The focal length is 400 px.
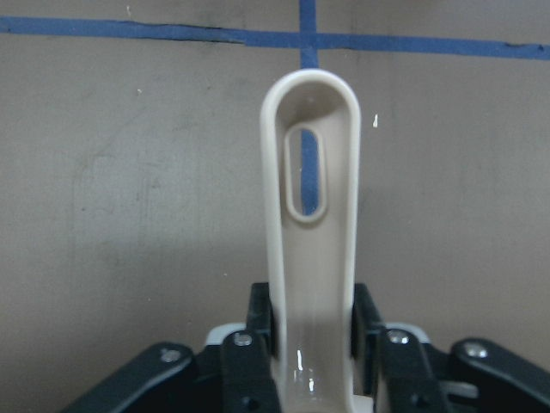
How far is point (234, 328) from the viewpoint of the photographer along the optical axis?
0.125 meters

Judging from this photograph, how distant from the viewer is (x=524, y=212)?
0.235 meters

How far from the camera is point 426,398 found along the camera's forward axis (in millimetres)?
77

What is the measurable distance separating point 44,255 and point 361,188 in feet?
0.580

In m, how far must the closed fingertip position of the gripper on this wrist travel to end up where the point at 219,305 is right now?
0.076

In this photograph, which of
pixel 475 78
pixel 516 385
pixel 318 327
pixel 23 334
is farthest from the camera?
pixel 475 78

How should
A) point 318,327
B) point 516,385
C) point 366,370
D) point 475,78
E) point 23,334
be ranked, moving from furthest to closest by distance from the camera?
point 475,78
point 23,334
point 318,327
point 366,370
point 516,385

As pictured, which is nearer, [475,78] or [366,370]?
[366,370]

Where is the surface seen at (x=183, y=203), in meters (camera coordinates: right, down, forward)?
(-0.054, -0.001, 0.222)

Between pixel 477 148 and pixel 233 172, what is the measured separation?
0.144 metres

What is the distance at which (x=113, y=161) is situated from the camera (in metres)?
0.221

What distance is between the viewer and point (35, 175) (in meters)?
0.218

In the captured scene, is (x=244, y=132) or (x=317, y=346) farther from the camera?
(x=244, y=132)

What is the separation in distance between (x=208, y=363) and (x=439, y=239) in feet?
0.545

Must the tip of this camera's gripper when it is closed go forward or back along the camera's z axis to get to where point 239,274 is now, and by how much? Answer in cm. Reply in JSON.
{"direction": "forward", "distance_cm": 6.1}

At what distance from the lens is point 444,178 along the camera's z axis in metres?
0.233

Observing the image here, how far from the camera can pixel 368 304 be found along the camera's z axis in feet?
0.448

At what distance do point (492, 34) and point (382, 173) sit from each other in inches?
4.41

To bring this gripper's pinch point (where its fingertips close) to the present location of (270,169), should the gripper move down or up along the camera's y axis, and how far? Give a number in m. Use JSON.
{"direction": "up", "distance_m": 0.050}

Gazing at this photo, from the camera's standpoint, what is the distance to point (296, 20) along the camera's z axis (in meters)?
0.236

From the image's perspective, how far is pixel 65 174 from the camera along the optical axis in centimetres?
21.9

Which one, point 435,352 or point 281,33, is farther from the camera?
point 281,33

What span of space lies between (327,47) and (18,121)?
179 millimetres

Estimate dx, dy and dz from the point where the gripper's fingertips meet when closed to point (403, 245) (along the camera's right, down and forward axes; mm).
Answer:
(58, -16, 69)

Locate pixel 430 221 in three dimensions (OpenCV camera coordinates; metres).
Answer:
(0.085, 0.009, 0.230)

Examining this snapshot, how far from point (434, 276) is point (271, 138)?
14.9cm

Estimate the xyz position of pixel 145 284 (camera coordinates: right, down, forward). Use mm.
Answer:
(-73, 43, 216)
